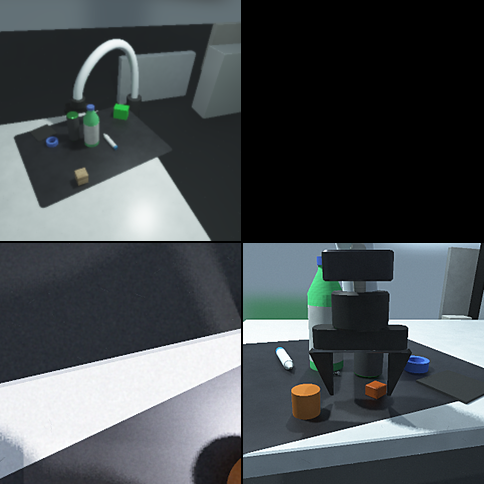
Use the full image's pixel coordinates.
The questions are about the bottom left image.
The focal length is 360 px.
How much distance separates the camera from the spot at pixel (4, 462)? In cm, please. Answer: 16.1 cm.
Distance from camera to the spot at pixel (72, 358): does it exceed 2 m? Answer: No.
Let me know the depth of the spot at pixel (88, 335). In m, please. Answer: 0.887 m.
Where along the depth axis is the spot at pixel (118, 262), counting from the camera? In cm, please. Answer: 89.0 cm.
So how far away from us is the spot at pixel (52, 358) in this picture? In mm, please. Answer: 887 mm.
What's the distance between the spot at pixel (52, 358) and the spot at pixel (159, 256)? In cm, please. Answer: 35.4 cm.
